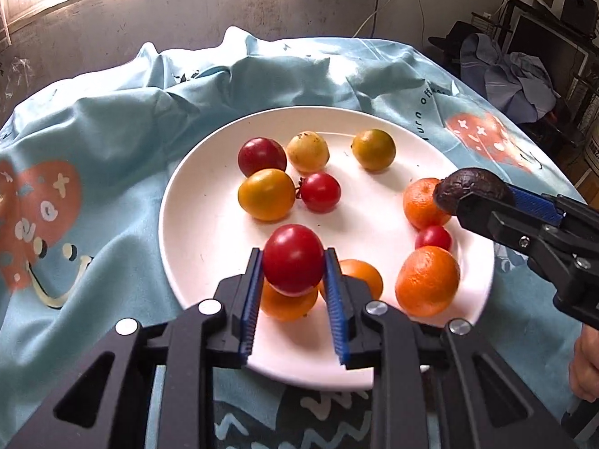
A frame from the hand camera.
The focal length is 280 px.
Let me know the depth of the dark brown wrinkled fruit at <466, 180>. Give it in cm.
12 centimeters
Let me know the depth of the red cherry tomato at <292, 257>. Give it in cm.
11 centimeters
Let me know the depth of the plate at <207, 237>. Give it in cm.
19 centimeters
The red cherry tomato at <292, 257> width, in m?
0.03 meters
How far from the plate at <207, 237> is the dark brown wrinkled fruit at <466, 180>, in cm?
17 centimeters
